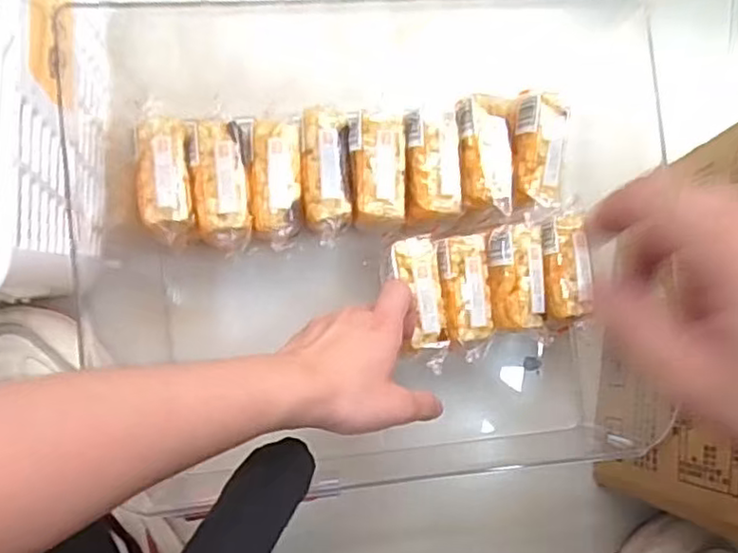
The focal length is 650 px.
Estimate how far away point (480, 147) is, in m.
0.465
